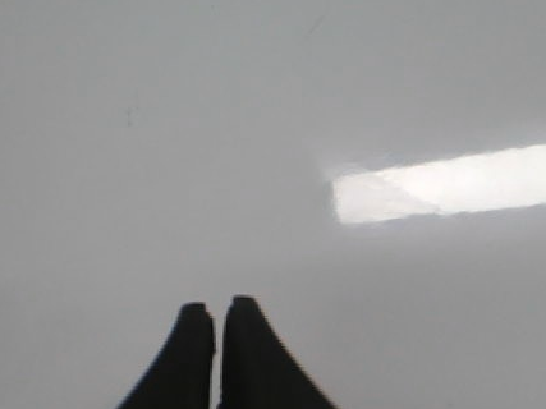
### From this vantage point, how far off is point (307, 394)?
about 8.5 centimeters

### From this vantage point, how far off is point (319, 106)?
about 31.5 centimeters

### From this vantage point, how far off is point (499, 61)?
about 29.4 centimeters

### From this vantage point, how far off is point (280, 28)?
about 34.3 centimeters

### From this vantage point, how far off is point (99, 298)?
about 30.3 centimeters

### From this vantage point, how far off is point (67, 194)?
about 33.2 centimeters

